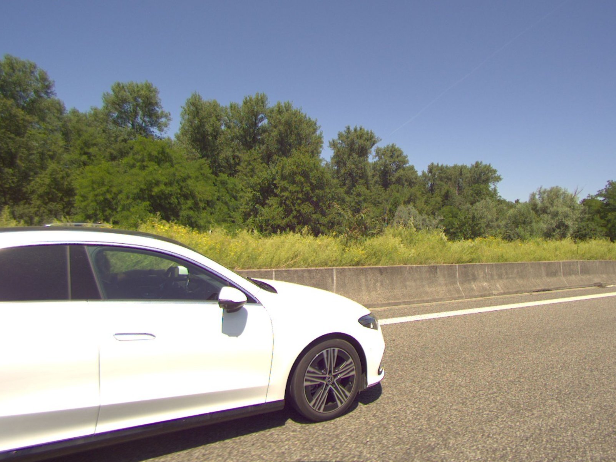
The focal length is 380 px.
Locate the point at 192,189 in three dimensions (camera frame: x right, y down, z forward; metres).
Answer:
(-11.29, -3.90, 37.40)

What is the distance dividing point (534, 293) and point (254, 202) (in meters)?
28.9

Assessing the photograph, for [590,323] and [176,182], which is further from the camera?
[176,182]

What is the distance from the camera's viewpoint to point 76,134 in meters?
65.5

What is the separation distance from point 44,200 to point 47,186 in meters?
1.66

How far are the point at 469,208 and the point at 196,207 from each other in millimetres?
49956

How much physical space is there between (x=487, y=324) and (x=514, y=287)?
197 inches

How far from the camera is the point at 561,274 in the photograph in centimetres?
1191

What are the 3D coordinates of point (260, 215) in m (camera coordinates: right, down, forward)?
(-4.79, -1.49, 38.01)

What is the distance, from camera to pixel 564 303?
841 cm

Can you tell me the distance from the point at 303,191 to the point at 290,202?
1.58m

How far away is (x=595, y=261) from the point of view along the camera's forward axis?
43.2ft

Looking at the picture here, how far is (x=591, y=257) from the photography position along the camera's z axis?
13069 millimetres

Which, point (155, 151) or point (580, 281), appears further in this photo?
point (155, 151)

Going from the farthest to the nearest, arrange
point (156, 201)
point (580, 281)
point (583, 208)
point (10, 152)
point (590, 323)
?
point (583, 208), point (10, 152), point (156, 201), point (580, 281), point (590, 323)

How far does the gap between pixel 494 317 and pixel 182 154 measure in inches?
1415

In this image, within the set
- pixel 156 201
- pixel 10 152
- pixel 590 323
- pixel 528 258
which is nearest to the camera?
pixel 590 323

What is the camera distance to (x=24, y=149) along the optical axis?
48.2 meters

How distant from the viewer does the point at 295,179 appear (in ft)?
125

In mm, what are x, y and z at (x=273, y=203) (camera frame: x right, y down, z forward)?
(-3147, -2452, 35222)

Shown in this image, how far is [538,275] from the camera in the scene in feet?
37.0

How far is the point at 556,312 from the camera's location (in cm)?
736

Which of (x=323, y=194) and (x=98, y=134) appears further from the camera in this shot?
(x=98, y=134)
